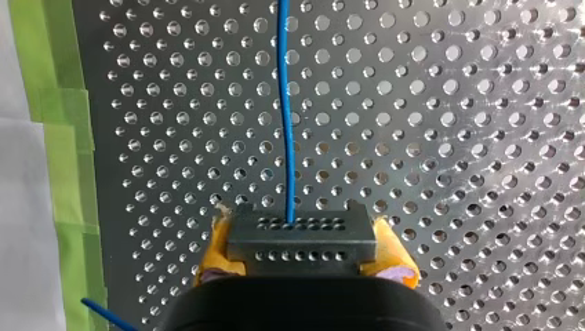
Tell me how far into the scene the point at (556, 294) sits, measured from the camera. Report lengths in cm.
Maybe 28.5 centimetres.
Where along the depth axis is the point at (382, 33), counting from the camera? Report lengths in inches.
The depth is 10.2 inches.
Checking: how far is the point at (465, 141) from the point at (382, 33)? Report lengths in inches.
Roughly 3.4 inches in a straight line.
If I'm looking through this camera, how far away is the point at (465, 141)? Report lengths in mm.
I'd estimate 266 millimetres.
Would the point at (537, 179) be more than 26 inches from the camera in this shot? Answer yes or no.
No.
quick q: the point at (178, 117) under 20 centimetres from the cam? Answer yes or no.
No.
